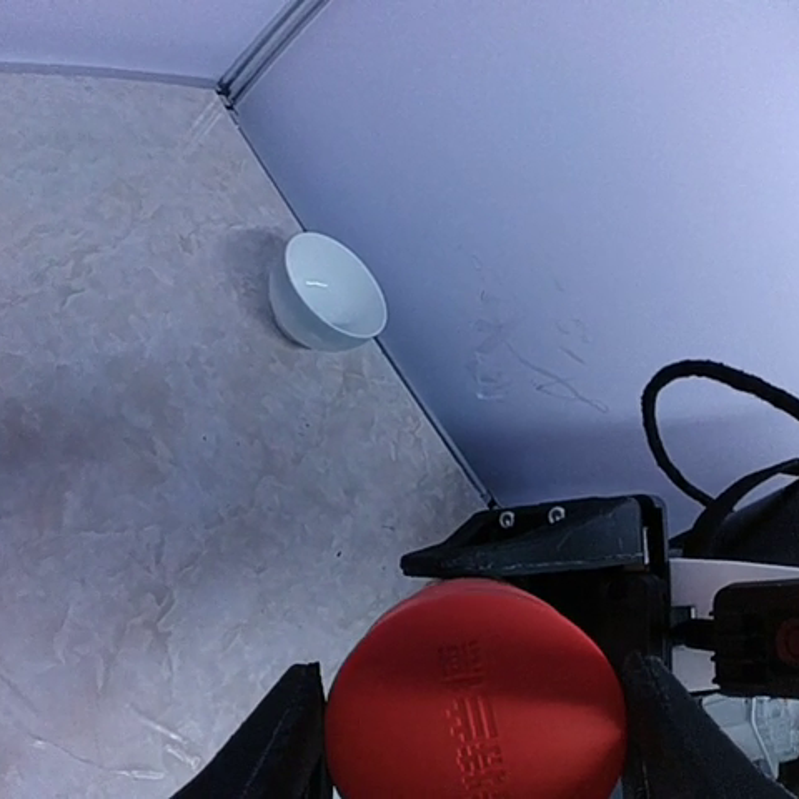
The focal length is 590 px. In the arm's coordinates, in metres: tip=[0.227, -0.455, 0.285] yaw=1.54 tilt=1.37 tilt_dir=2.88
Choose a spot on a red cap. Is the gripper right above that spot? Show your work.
Red cap: at (473, 694)
Where the gripper would land: (473, 691)
Gap right in the picture ≈ -0.009 m
Gap up in the picture ≈ -0.004 m
Picture right, in the arm's axes = (cos(yaw), sin(yaw)) = (cos(1.54), sin(1.54)) = (0.031, 1.000)
Picture up, in the arm's axes = (-sin(yaw), cos(yaw)) = (-1.000, 0.031)
Move = gap right * picture right + gap up * picture up = -0.009 * (0.031, 1.000) + (-0.004) * (-1.000, 0.031) = (0.004, -0.009) m
Target = tip + move = (0.227, -0.455) + (0.004, -0.009) = (0.231, -0.464) m
Distance to move = sqrt(0.004^2 + (-0.009)^2) = 0.010 m
Lined up (within 0.02 m)? 0.010 < 0.02, so yes
